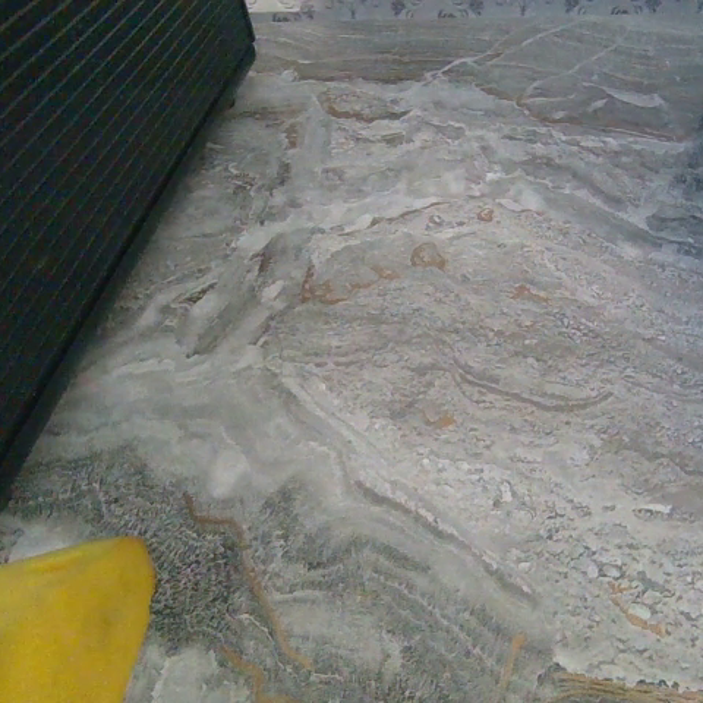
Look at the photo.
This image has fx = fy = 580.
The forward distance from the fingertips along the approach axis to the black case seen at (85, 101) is 12.9 cm.
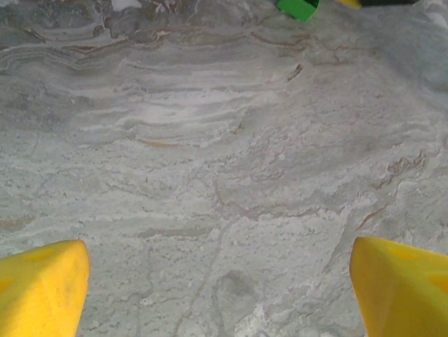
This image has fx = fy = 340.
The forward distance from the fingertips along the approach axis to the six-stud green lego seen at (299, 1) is 23.9 cm.
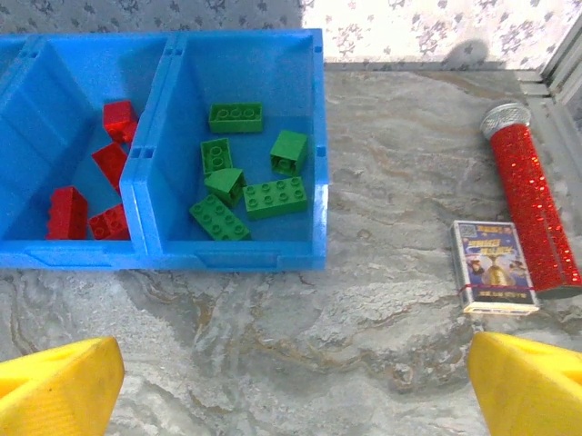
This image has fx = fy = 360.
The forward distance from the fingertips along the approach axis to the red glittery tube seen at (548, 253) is 20.1 cm.
